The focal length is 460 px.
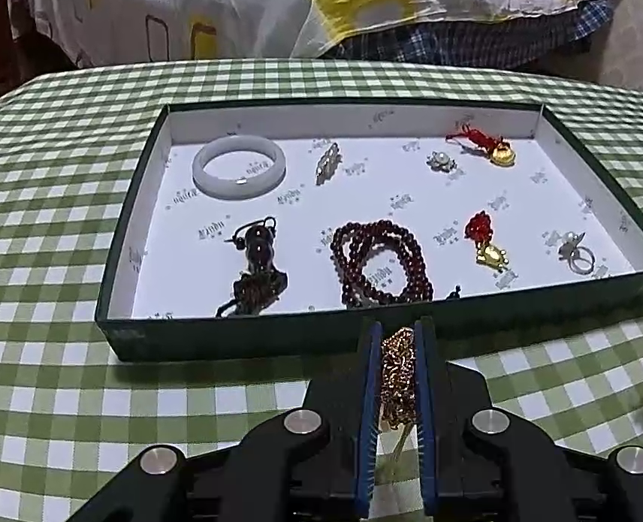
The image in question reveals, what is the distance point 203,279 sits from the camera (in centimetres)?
26.1

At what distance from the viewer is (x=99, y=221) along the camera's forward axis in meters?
0.294

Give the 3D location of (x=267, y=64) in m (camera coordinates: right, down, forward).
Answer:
(-0.072, -0.235, 0.528)

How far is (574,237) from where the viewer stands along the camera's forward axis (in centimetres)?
27.1

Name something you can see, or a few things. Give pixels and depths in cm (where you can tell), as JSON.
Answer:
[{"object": "gold chain", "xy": [399, 380]}, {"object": "green tray", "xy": [298, 333], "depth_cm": 21.2}, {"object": "white bangle", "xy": [239, 170]}]

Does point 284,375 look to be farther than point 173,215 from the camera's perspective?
No

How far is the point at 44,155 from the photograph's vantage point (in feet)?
1.160

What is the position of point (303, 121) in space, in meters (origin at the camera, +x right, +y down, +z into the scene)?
(-0.017, -0.111, 0.361)

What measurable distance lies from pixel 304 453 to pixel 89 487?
0.157m

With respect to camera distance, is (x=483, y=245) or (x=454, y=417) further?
(x=483, y=245)

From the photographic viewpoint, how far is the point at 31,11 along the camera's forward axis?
147.7 centimetres

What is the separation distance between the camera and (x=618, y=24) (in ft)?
4.297

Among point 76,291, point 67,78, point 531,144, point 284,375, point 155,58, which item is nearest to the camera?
point 284,375

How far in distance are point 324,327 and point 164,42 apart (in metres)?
0.786

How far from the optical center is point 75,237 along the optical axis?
0.281m

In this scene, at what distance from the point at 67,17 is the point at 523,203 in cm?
148.5

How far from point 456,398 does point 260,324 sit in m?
0.126

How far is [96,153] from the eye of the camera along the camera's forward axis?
0.354m
